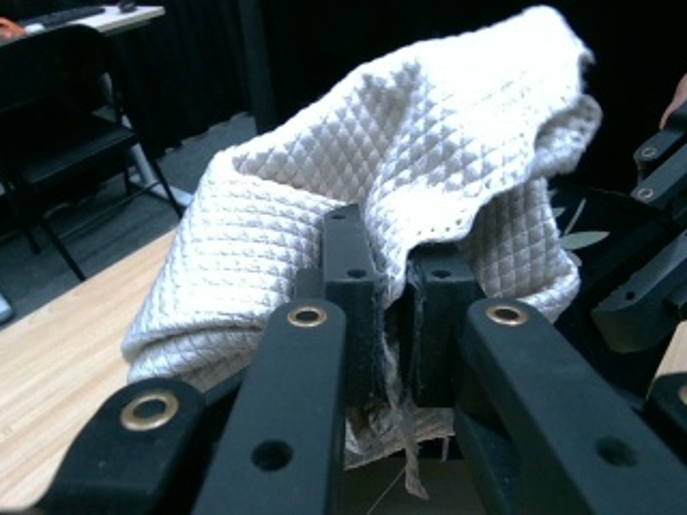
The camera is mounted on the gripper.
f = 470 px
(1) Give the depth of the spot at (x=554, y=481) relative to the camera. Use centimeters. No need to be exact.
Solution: 5 centimeters
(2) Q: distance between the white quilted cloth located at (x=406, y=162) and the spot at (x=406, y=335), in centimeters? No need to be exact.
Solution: 4 centimeters
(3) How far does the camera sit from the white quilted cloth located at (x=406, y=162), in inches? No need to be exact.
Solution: 4 inches
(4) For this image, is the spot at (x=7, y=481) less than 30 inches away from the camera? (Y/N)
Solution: Y
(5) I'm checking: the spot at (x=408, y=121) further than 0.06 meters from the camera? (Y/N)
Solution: Y
